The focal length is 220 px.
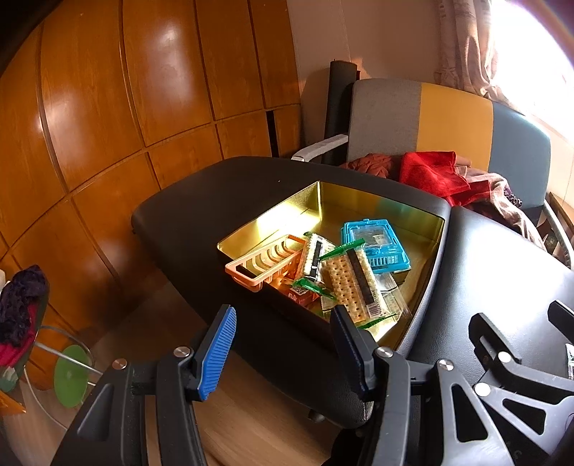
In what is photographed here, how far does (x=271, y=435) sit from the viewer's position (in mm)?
526

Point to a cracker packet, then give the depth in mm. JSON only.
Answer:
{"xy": [353, 283], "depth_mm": 231}

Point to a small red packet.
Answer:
[300, 296]

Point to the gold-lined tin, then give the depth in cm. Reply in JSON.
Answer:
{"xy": [359, 201], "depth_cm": 41.7}

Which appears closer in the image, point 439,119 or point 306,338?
point 306,338

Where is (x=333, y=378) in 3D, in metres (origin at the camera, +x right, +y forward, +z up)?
(0.056, 0.208, -0.140)

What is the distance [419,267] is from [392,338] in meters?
0.138

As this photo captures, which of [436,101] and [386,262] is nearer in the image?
[386,262]

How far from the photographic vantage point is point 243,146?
1155 mm

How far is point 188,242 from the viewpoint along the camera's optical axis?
0.439 m

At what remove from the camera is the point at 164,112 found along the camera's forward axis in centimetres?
72.3

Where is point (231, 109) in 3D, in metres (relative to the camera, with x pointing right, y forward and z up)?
(-0.273, 0.983, 0.754)

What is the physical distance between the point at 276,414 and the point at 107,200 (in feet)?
3.368

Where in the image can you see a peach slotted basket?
(263, 264)

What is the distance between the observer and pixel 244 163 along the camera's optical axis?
2.639 ft

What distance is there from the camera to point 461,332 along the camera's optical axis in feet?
0.692

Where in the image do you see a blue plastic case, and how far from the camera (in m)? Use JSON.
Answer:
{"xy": [375, 244], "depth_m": 0.282}

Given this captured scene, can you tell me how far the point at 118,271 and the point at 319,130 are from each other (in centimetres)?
153.0

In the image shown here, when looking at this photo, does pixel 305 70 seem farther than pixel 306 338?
Yes

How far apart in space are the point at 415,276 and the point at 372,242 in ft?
0.308

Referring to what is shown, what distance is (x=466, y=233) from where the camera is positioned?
35.4cm

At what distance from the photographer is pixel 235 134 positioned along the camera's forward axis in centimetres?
107.8
